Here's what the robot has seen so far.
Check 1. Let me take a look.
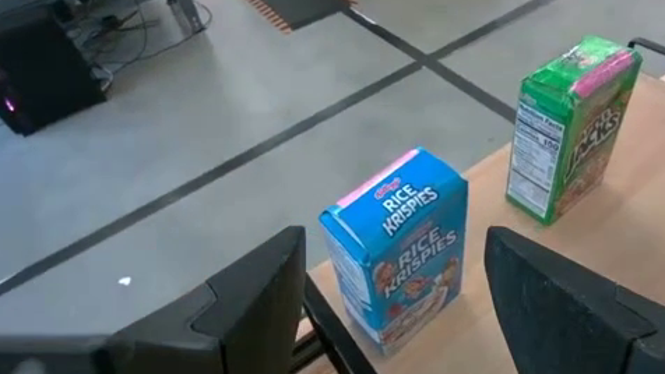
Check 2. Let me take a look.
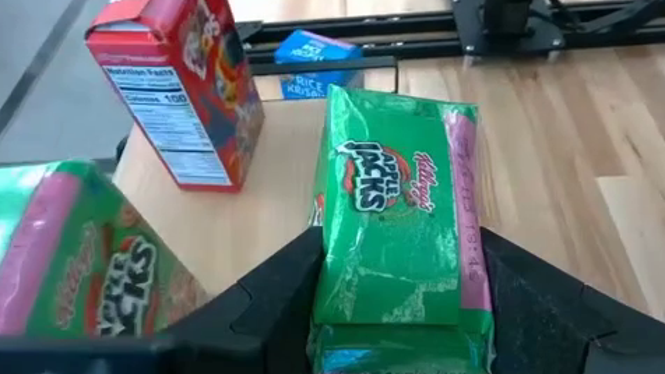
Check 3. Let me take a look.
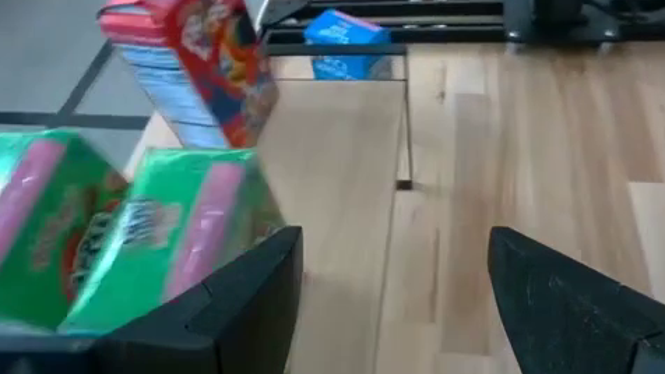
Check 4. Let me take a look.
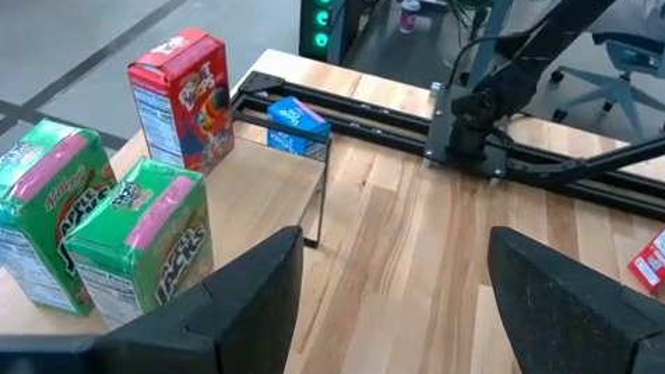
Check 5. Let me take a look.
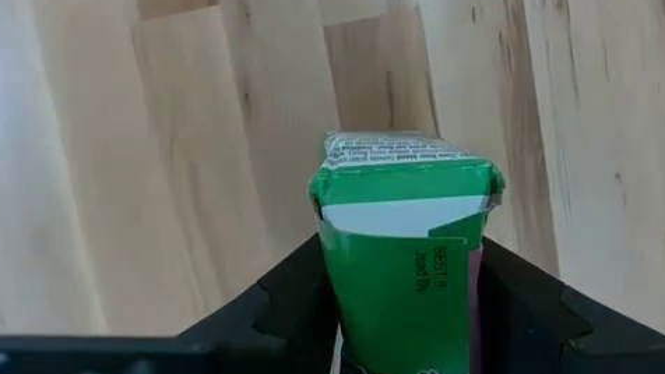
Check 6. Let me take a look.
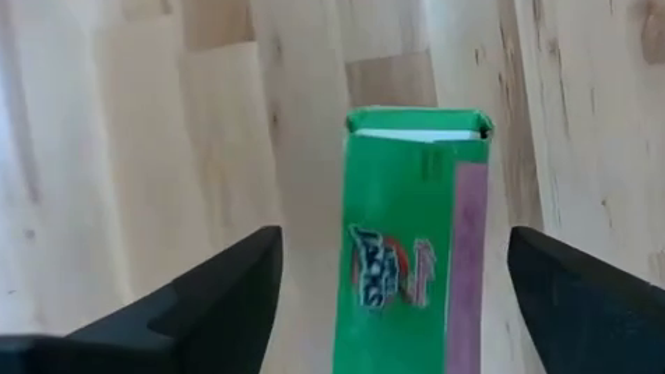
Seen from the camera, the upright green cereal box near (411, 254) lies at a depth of 0.4 feet.
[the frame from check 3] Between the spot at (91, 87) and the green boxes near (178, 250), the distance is 7.2 feet.
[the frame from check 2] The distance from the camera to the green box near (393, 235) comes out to 0.3 feet.
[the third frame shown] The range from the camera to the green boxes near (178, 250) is 0.5 feet.
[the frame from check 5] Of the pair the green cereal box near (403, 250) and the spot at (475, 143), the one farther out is the spot at (475, 143).
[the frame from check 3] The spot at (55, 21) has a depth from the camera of 7.8 feet.
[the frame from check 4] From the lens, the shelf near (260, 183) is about 1.5 feet away.
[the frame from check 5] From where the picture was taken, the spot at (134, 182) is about 0.7 feet away.
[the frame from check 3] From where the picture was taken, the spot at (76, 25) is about 7.6 feet away.
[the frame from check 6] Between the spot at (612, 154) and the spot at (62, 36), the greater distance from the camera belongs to the spot at (62, 36).
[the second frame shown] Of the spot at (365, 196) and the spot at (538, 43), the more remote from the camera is the spot at (538, 43).
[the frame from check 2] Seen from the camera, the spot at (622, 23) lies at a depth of 1.7 feet.
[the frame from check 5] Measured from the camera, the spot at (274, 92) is 0.7 feet away.
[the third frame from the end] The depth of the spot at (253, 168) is 1.5 feet.
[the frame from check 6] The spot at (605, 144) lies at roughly 0.7 feet from the camera.
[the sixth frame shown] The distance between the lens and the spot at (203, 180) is 0.8 feet.
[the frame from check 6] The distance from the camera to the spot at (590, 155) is 0.7 feet.
